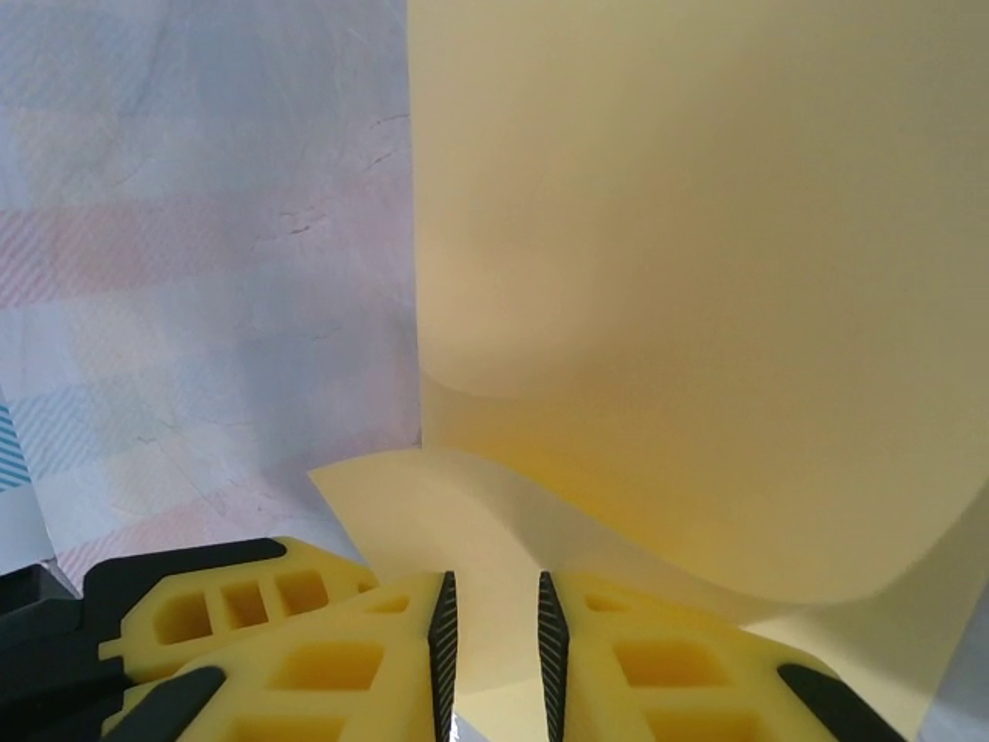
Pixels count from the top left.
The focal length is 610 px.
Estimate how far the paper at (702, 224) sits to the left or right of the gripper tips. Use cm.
Right 2.8 centimetres
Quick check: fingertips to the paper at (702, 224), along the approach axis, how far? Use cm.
1.7 centimetres
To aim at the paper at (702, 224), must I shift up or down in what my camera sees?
Up
